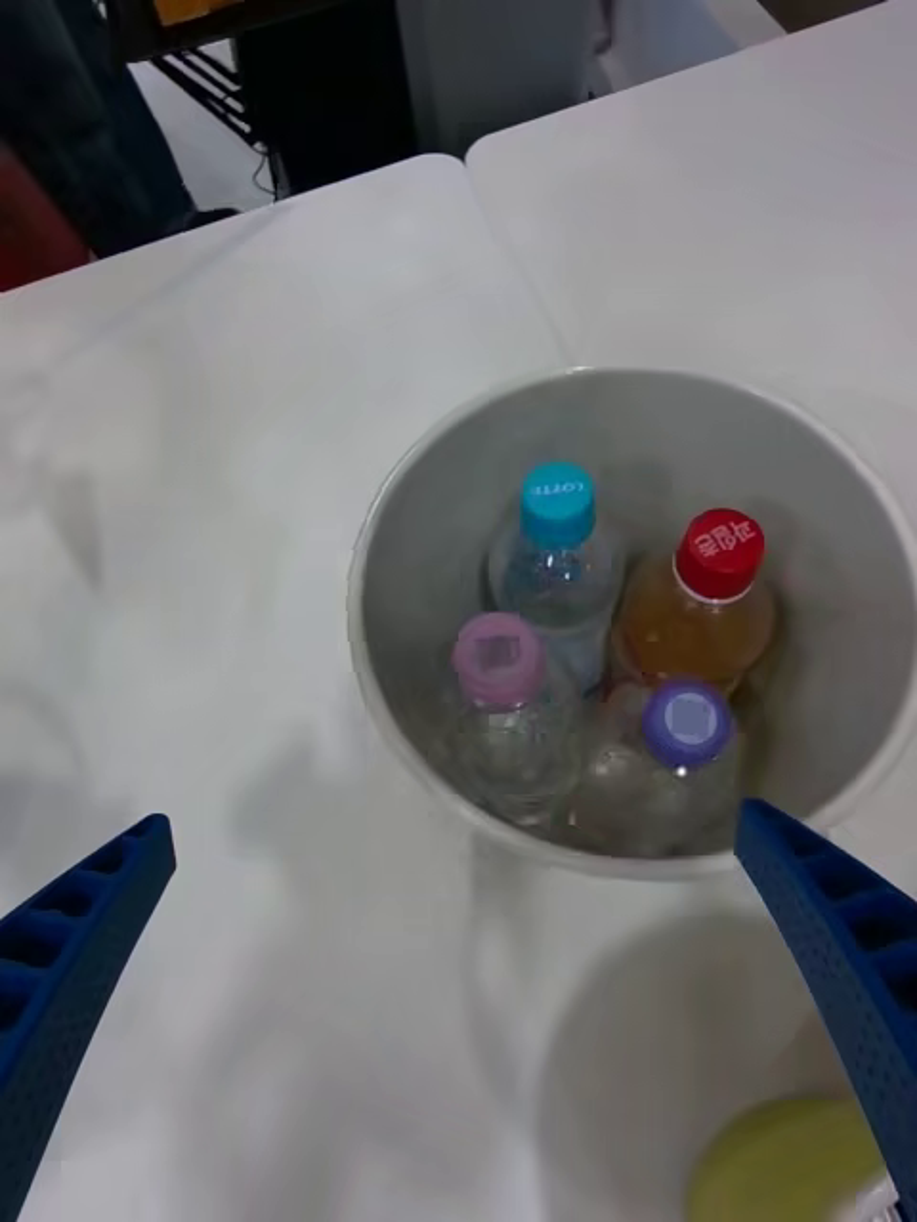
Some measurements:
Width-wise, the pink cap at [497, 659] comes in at 3.5 cm.
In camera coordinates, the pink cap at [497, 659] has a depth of 27.4 cm.
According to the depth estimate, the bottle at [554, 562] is 32.0 cm from the camera.
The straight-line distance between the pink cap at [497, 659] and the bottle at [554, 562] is 6.6 cm.
